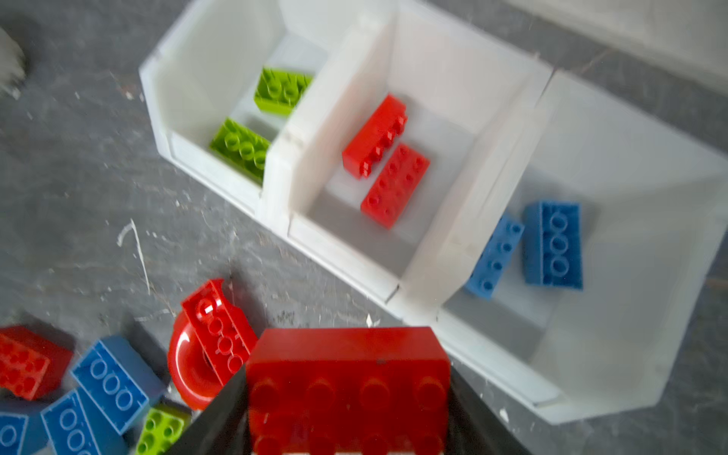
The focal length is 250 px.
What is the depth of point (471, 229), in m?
0.148
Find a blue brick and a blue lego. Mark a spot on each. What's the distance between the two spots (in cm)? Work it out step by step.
Blue brick: pixel (552, 236), depth ≈ 19.8 cm
Blue lego: pixel (496, 254), depth ≈ 19.6 cm
Offset across the image ≈ 4.6 cm
Depth offset = 19.8 − 19.6 = 0.2 cm
Distance = √(offset across the image² + depth offset²) = √(4.6² + 0.2²) = 4.6 cm
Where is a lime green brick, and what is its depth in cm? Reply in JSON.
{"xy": [281, 86], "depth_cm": 23.6}
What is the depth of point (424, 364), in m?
0.078
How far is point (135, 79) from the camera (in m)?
0.270
